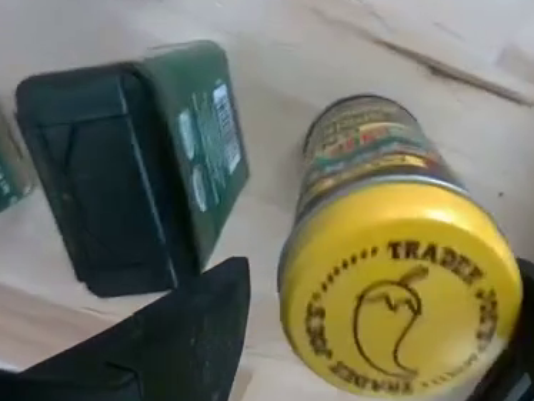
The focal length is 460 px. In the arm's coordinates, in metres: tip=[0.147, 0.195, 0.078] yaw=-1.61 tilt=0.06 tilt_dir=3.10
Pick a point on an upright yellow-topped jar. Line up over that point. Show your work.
Upright yellow-topped jar: at (400, 288)
Spot straight below the gripper: (380, 275)
Offset right in the picture ≈ 0.002 m
Offset up in the picture ≈ 0.010 m (measured in the arm's xy plane; from this camera angle, the point appears below the landing spot)
Picture right, in the arm's axes = (cos(yaw), sin(yaw)) = (cos(-1.61), sin(-1.61)) = (-0.039, -0.999)
Picture up, in the arm's axes = (-sin(yaw), cos(yaw)) = (0.999, -0.039)
Move = offset right * picture right + offset up * picture up = 0.002 * (-0.039, -0.999) + 0.010 * (0.999, -0.039) = (0.010, -0.002) m
Target = tip + move = (0.147, 0.195) + (0.010, -0.002) = (0.157, 0.193) m
Length of the move = sqrt(0.010^2 + (-0.002)^2) = 0.010 m
Lined up to begin with (within 0.02 m)? 0.010 < 0.02, so yes
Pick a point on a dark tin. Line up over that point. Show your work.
Dark tin: at (133, 167)
Spot straight below the gripper: (380, 275)
Offset right in the picture ≈ -0.057 m
Offset up in the picture ≈ 0.024 m
Picture right, in the arm's axes = (cos(yaw), sin(yaw)) = (cos(-1.61), sin(-1.61)) = (-0.039, -0.999)
Picture up, in the arm's axes = (-sin(yaw), cos(yaw)) = (0.999, -0.039)
Move = offset right * picture right + offset up * picture up = -0.057 * (-0.039, -0.999) + 0.024 * (0.999, -0.039) = (0.026, 0.056) m
Target = tip + move = (0.147, 0.195) + (0.026, 0.056) = (0.173, 0.251) m
Length of the move = sqrt(0.026^2 + 0.056^2) = 0.062 m
Lined up to begin with (within 0.02 m)? 0.062 >= 0.02, so no
